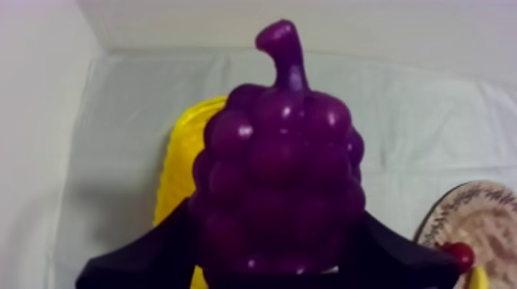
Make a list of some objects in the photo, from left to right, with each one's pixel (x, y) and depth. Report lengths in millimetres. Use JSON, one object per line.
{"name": "yellow plastic basket", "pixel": [186, 141], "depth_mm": 365}
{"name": "red toy fruit", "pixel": [464, 254], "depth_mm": 332}
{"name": "patterned plate", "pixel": [482, 215], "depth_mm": 390}

